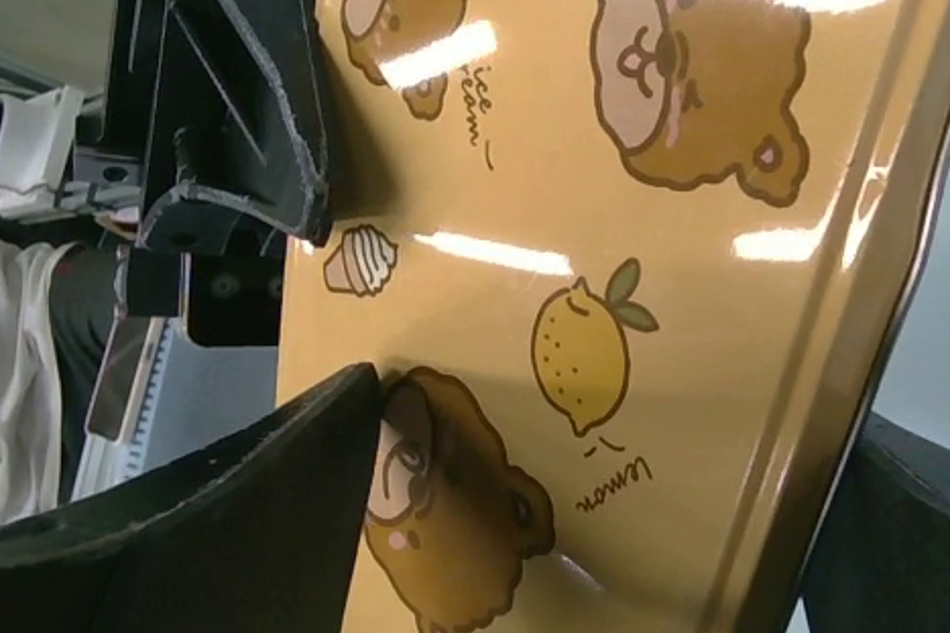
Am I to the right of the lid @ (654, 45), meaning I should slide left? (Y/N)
N

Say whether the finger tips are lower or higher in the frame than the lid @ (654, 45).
lower

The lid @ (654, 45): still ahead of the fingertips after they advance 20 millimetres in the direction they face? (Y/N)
N

